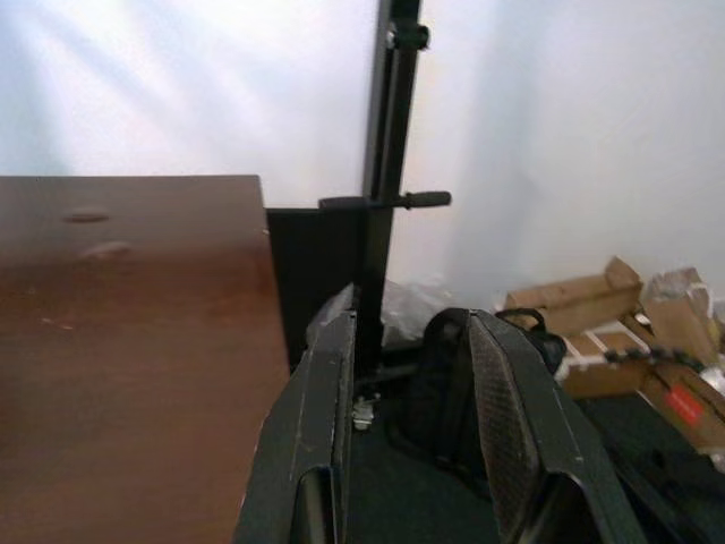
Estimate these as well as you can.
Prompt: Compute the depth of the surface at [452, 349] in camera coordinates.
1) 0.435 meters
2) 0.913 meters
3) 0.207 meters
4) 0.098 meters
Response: 2) 0.913 meters

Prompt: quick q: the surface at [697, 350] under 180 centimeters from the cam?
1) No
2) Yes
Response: 2) Yes

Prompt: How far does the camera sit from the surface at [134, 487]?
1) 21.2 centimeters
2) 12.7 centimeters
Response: 1) 21.2 centimeters

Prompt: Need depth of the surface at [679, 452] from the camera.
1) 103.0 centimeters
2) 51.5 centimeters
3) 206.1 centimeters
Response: 1) 103.0 centimeters

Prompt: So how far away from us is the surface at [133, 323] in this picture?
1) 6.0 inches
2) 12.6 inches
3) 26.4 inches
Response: 2) 12.6 inches

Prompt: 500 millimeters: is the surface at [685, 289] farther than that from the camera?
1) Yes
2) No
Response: 1) Yes

